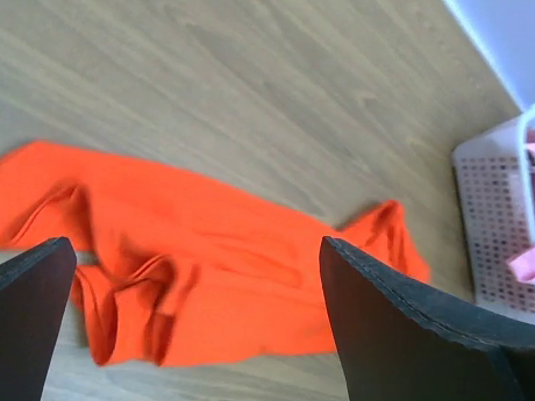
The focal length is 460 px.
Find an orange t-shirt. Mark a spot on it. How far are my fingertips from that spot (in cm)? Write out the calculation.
Where the fingertips would meet: pixel (195, 246), depth ≈ 14.9 cm
Orange t-shirt: pixel (186, 260), depth ≈ 33.4 cm
Ahead = object depth - fingertip depth = 33.4 - 14.9 = 18.5 cm
Right of the fingertips ≈ -1.4 cm
Down from the fingertips ≈ 3.0 cm
Total distance = sqrt(ahead^2 + right^2 + down^2) = sqrt(18.5^2 + (-1.4)^2 + 3.0^2) = 18.8 cm
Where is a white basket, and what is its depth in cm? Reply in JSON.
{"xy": [497, 214], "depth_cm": 59.5}
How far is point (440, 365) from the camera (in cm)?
7.4
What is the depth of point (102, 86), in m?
0.34
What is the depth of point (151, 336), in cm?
33.5
